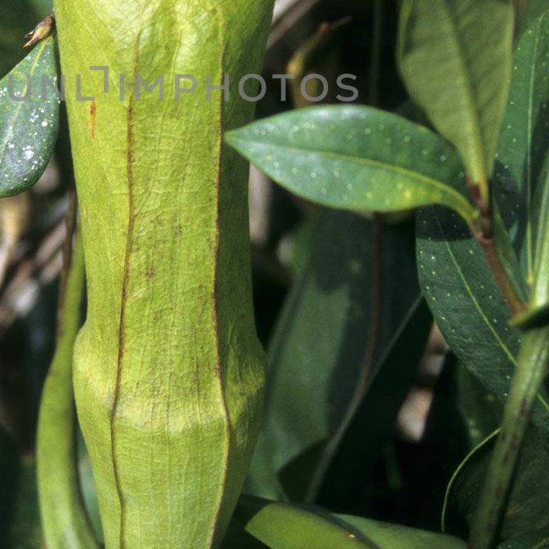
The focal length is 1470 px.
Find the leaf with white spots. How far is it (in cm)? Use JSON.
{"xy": [355, 158], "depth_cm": 23.7}
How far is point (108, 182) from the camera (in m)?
0.25
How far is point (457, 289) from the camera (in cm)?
26.2
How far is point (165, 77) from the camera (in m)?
0.24
